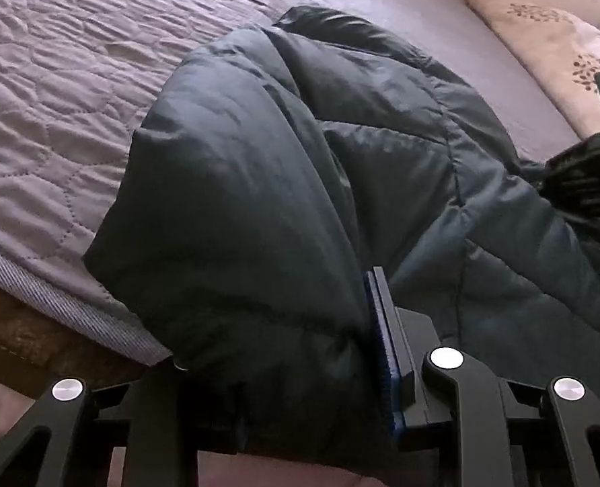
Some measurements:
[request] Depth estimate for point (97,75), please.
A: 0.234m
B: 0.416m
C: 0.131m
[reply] A
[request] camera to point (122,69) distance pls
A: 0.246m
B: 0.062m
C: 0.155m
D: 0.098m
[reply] A
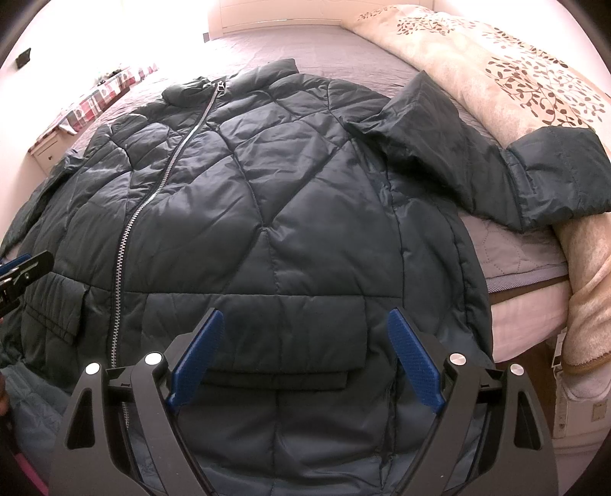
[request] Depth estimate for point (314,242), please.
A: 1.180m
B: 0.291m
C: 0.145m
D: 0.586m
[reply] C
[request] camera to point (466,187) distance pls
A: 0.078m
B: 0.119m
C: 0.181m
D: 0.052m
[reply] C
